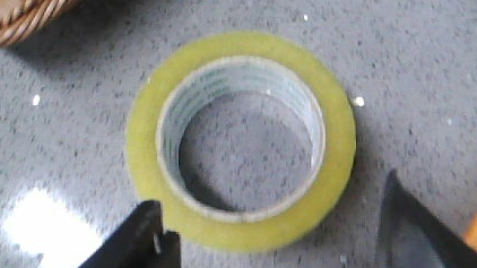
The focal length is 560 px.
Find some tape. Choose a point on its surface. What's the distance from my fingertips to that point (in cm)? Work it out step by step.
Where the fingertips would meet: pixel (278, 238), depth: about 11.7 cm
Tape: pixel (214, 67), depth: about 28.0 cm
Ahead = object depth - fingertip depth = 28.0 - 11.7 = 16.3 cm
Right of the fingertips: about -2.8 cm
Down from the fingertips: about -4.1 cm
Straight-line distance = sqrt(ahead^2 + right^2 + down^2) = sqrt(16.3^2 + (-2.8)^2 + (-4.1)^2) = 17.0 cm
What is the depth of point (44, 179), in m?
0.309
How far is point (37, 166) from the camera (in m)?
0.311
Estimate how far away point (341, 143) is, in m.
0.265
